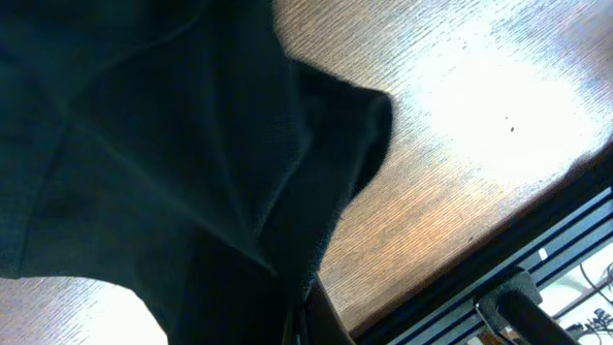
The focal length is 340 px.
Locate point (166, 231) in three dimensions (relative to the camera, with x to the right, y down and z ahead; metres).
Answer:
(-0.073, 0.031, 0.173)

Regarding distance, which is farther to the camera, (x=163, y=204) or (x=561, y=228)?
(x=561, y=228)

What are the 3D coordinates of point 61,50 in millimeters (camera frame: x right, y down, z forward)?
(-103, -51, 137)

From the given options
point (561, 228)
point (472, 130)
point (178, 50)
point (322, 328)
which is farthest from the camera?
point (561, 228)

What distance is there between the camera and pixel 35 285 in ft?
0.602

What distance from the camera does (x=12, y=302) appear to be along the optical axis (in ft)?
0.606

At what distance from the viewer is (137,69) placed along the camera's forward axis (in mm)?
147

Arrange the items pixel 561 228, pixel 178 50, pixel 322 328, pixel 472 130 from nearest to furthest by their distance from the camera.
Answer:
pixel 322 328 < pixel 178 50 < pixel 472 130 < pixel 561 228

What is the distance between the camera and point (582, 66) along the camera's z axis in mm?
210

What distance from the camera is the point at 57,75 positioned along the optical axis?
14.0 centimetres

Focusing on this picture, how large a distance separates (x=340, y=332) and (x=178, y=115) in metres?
0.126

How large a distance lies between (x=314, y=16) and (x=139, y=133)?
0.325 ft

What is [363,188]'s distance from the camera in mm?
209

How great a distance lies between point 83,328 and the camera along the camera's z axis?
20.4 centimetres

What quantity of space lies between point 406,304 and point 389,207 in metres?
0.095

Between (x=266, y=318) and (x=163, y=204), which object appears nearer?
(x=266, y=318)

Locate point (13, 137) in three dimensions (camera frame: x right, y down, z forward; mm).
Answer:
(-131, -16, 146)

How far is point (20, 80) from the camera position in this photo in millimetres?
139

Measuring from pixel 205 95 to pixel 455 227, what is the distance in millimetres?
193

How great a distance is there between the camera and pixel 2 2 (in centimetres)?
12.8

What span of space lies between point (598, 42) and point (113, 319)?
0.344m

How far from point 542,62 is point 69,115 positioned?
0.844 feet

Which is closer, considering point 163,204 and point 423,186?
point 163,204
